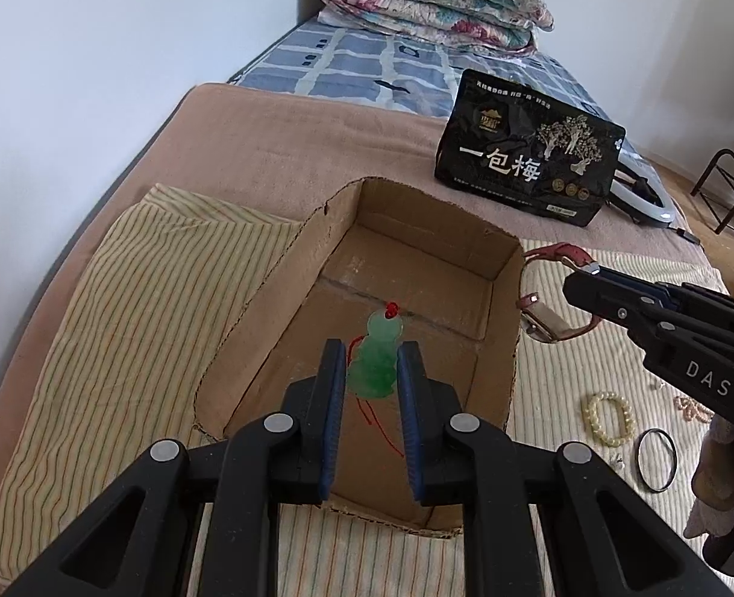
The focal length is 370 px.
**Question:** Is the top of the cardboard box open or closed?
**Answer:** Open at the top

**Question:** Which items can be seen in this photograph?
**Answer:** A cardboard box, a green pendant with red cord, a black package, a red-strapped watch, a beaded bracelet, a dark ring-shaped band, several fabrics and black grippers are in view.

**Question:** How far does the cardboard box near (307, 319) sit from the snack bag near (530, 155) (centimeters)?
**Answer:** about 33.7 cm

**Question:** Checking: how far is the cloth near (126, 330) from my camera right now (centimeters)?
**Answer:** about 26.3 cm

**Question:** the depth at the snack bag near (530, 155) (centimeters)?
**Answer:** about 40.8 cm

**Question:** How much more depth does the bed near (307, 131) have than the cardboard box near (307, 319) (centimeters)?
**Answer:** about 17.4 cm

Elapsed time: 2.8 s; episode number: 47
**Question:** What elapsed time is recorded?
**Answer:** The recorded elapsed time is 2.8 s.

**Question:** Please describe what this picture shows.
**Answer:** A black gripper holds a green pendant with a red cord over an open cardboard box on a striped cloth, while another gripper at the right holds a red-strapped watch.

